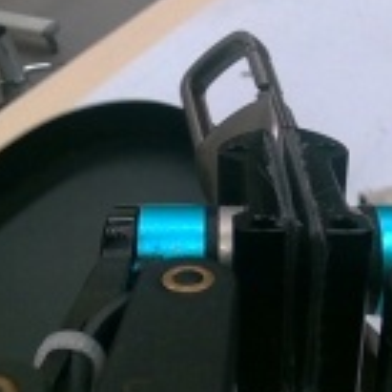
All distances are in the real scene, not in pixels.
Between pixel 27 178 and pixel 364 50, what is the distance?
23.9cm

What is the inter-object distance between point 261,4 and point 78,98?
0.531ft

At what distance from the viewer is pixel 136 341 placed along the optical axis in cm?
6.5

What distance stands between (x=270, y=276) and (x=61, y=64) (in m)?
1.700

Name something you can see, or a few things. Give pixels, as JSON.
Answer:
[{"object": "small grey metal clip", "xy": [230, 90]}]

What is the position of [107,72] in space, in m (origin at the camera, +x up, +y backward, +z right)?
(0.096, -0.487, -0.069)

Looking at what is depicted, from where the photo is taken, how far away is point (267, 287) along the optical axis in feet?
0.278

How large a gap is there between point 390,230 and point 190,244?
0.094ft

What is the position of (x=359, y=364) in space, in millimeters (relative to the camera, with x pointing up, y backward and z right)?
(-24, -86, 23)

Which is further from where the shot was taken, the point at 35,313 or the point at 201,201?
the point at 201,201

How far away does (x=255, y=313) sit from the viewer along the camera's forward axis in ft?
0.282

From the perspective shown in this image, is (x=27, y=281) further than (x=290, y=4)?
No

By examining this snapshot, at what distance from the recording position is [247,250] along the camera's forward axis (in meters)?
0.084

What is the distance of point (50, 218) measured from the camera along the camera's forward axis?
35.7 centimetres

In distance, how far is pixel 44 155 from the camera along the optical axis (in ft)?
1.241

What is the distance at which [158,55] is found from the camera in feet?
1.505

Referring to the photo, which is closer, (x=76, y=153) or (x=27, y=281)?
(x=27, y=281)

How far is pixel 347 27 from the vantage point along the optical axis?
1.457ft
